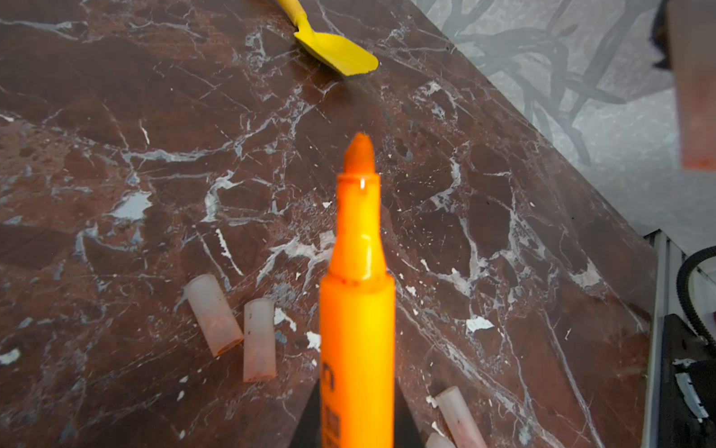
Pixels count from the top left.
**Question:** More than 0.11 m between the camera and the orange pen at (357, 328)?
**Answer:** no

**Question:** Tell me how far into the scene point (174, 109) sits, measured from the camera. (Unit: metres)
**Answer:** around 0.217 m

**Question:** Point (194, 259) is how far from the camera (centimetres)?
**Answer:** around 17.1 cm

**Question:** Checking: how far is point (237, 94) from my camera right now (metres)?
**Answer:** around 0.251 m

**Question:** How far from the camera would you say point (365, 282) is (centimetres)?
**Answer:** around 5.5 cm

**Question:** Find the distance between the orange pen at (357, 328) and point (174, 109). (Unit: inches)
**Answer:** around 9.0 in

